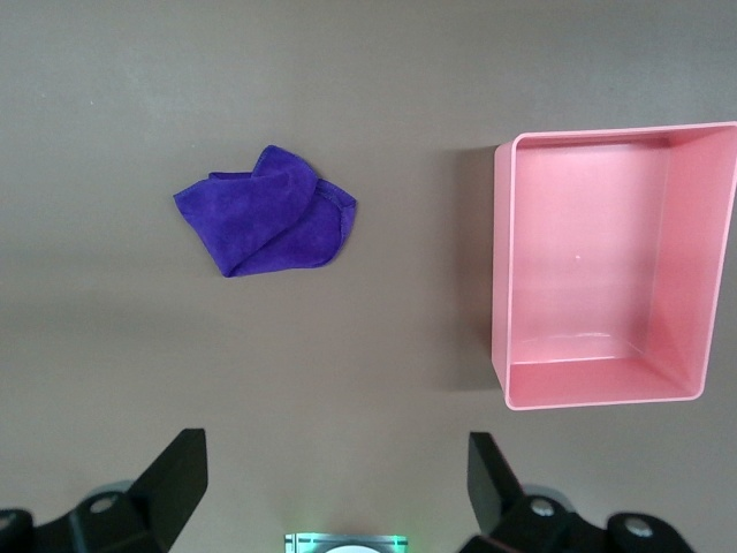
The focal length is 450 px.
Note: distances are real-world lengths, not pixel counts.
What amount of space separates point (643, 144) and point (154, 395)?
2.429 ft

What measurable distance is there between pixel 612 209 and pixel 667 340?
190 mm

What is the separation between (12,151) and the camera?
549 millimetres

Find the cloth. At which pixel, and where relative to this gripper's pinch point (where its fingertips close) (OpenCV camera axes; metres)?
(266,212), offset (-0.115, -0.139, 0.373)

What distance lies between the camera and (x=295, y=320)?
612 millimetres

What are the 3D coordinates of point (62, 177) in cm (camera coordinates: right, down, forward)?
(-39.1, -12.7, 55.8)

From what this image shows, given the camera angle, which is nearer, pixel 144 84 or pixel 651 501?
pixel 144 84

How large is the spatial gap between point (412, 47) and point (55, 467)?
783 millimetres

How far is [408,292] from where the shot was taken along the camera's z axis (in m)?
0.602

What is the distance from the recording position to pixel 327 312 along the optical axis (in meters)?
0.609

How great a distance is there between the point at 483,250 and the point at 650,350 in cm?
28.0

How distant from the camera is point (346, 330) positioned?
61.6cm

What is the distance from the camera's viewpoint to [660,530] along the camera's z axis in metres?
0.093

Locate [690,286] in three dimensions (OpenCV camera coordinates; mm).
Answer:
(391, 10, 541)

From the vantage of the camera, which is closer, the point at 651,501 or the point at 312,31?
the point at 312,31

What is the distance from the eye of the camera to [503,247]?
51.7 centimetres

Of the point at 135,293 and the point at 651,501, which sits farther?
the point at 651,501

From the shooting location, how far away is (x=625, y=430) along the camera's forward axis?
661 millimetres
